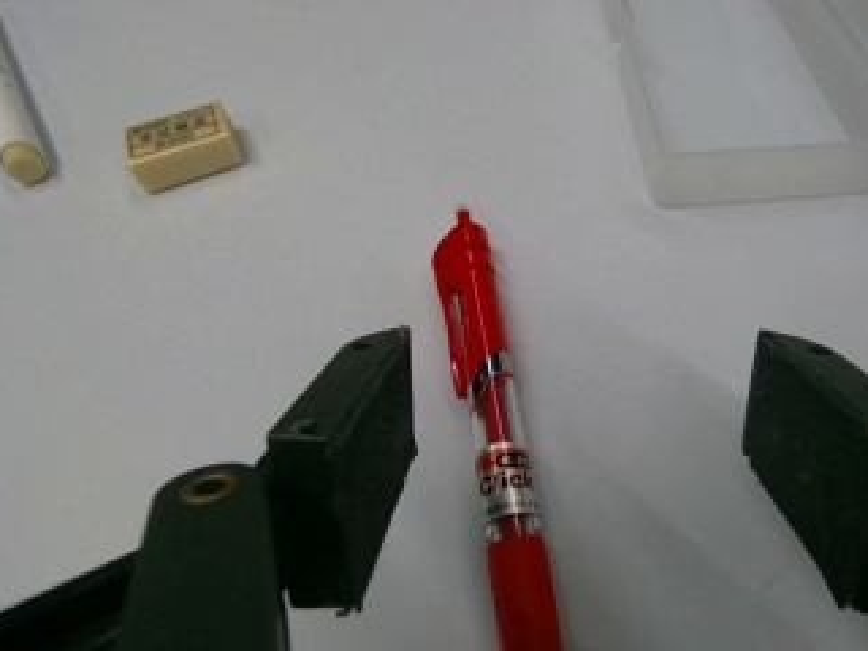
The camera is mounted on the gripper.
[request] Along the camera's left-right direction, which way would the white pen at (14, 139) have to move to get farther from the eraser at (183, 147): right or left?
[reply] Left.
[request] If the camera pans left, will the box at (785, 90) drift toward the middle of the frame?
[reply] No.
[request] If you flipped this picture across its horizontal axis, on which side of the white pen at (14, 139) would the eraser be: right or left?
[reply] Right.
